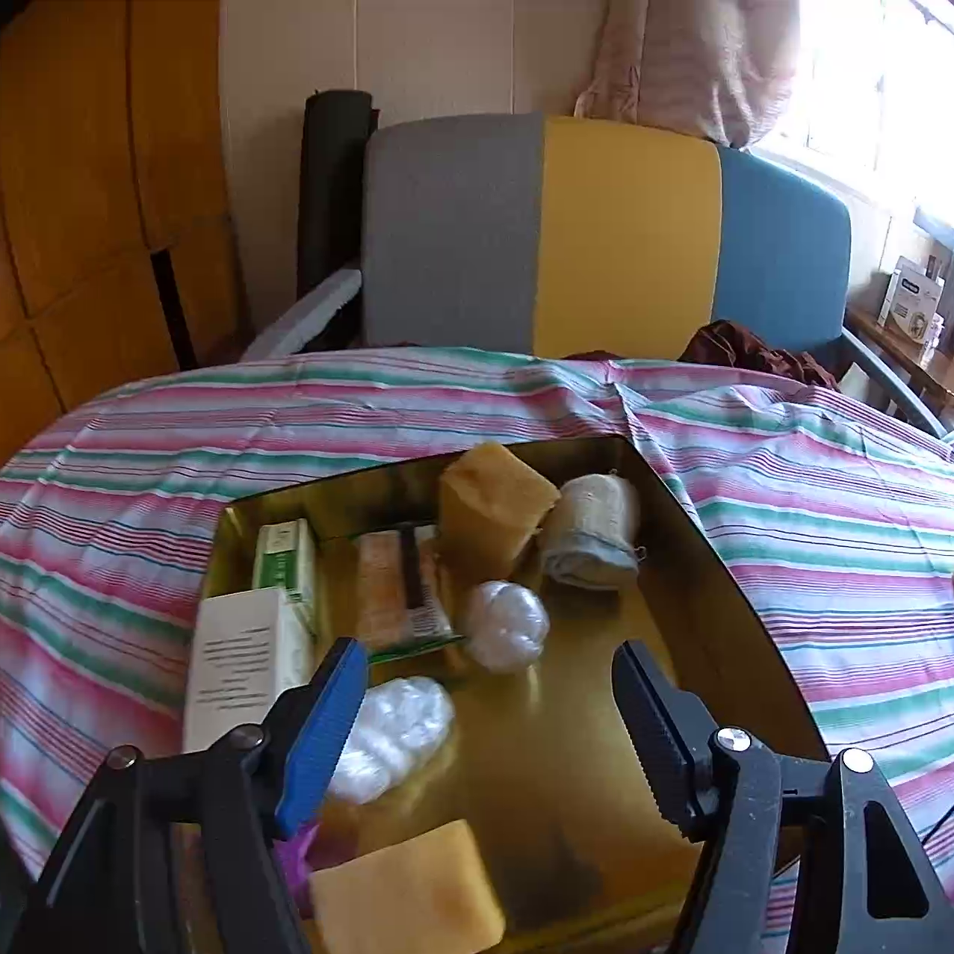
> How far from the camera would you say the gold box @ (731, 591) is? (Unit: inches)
8.5 inches
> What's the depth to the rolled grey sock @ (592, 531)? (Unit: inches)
10.1 inches
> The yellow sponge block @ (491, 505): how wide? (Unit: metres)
0.057 metres
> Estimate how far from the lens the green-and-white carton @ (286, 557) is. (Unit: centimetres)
25.8 centimetres
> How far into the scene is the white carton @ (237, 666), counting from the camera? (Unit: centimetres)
18.1 centimetres
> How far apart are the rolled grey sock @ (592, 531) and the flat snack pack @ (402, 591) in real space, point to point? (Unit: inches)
4.4 inches
